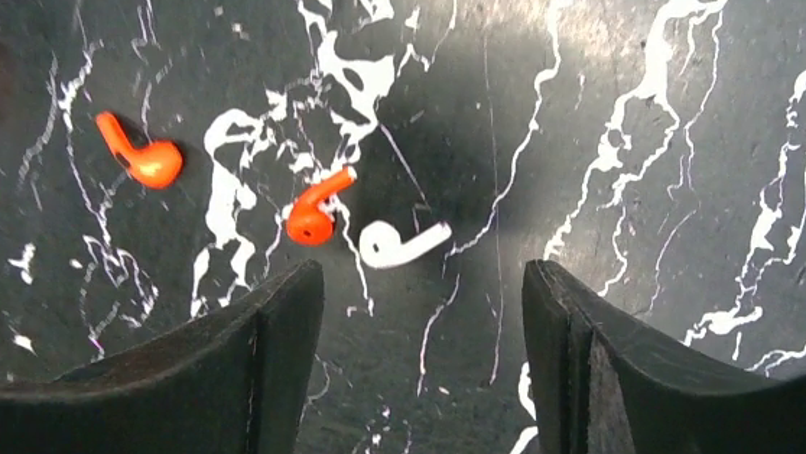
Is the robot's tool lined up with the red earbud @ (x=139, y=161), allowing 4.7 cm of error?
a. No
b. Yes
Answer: a.
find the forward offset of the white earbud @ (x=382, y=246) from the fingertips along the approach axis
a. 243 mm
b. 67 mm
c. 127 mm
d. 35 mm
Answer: d.
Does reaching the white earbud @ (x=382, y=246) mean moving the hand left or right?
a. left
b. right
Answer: a.
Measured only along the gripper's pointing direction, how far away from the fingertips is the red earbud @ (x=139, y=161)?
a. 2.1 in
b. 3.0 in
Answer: a.
